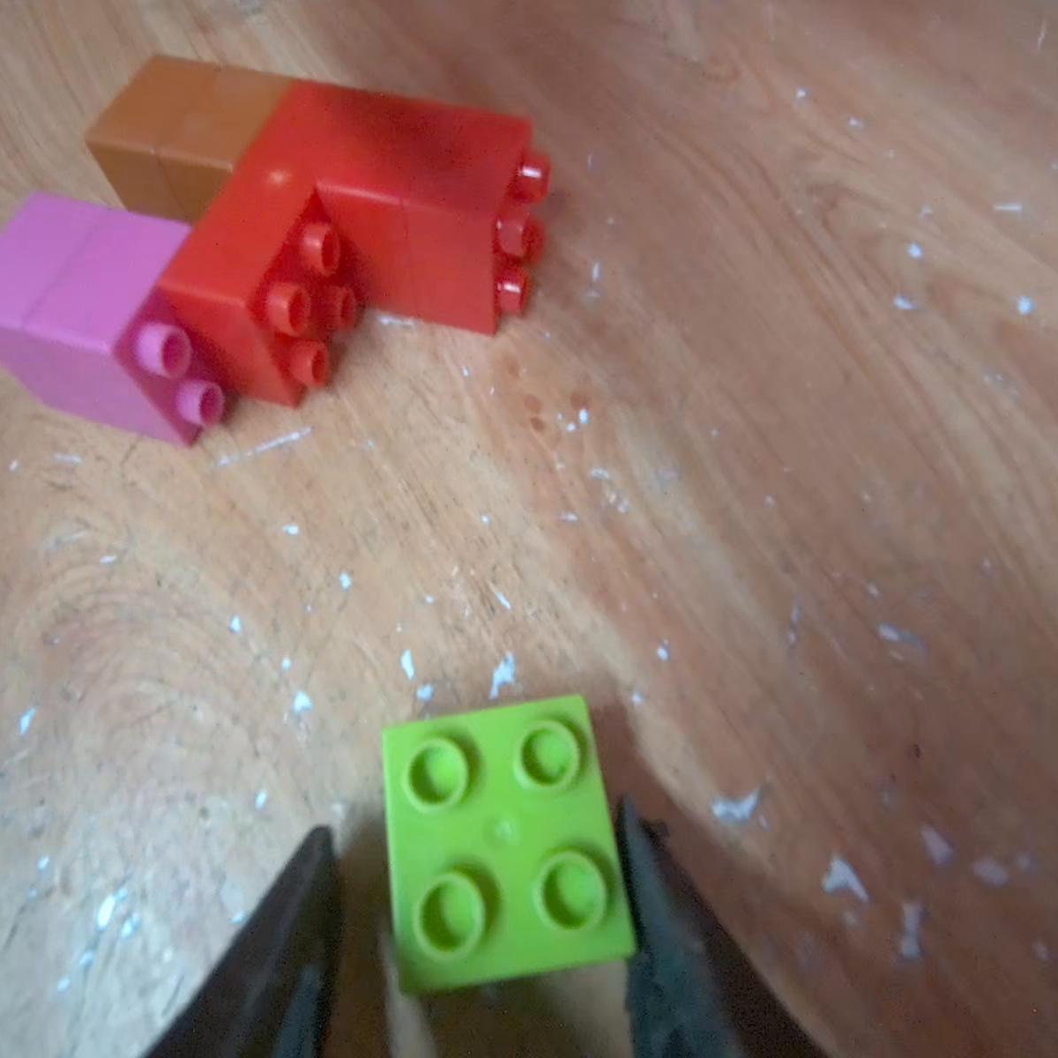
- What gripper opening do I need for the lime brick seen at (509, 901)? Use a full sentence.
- The estimated width of the lime brick seen at (509, 901) is 3.2 cm.
